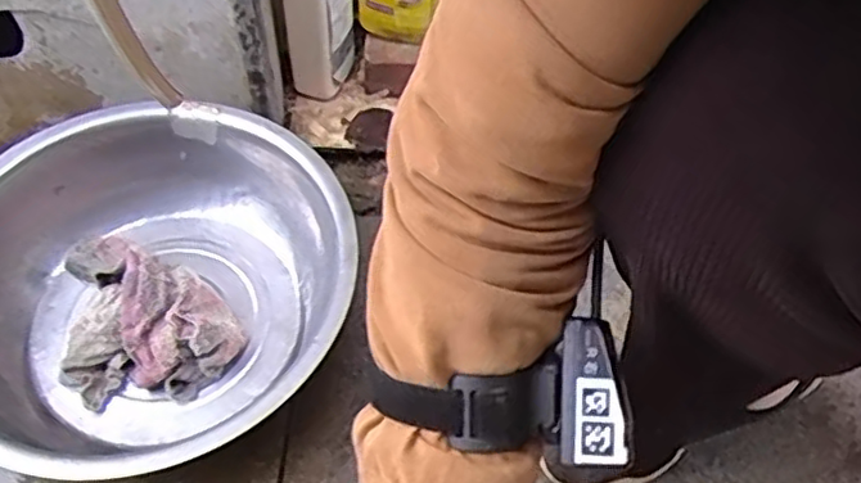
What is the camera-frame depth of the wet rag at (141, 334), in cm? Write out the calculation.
Edges: (67, 340), (246, 340)
Real size parallel to the image plane ≈ 15.6 cm
Size in the image = 246 - 67 = 179 px
Focal length ≈ 790 px
Depth = focal length · real size / size in the image = 790 · 15.6 / 179 = 68.8 cm
